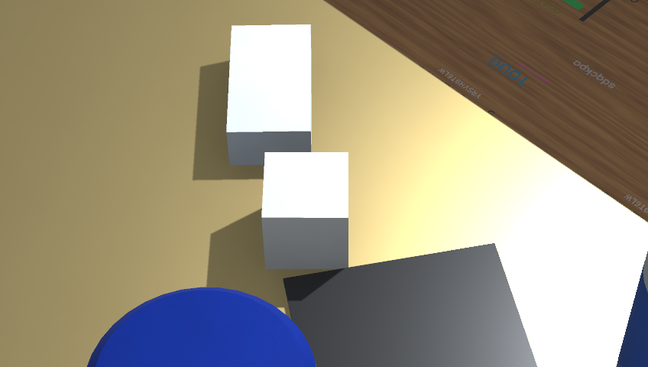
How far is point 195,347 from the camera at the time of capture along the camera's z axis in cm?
44.5

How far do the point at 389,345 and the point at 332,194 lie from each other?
0.217ft

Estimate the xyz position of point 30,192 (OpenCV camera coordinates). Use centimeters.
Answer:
(-13.1, 0.4, 63.0)

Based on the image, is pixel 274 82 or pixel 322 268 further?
pixel 274 82

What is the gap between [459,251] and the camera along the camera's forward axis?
0.602 m

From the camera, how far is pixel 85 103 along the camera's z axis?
66.4 cm

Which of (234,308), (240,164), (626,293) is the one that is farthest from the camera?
(240,164)

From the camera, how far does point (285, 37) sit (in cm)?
65.9

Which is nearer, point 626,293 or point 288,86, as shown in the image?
point 626,293

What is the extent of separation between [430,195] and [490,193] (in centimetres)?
2.7

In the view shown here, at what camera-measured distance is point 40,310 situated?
0.589 meters

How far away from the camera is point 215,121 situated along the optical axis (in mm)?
656

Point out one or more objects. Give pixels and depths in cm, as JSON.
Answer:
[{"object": "cube", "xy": [306, 210], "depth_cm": 57.6}]

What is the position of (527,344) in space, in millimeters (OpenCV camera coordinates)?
(83, 65, 572)

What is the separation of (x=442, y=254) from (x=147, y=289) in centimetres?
12.6

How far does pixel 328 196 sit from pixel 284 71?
3.46 inches

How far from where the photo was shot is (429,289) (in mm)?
590

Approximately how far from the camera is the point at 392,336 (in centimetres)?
57.5
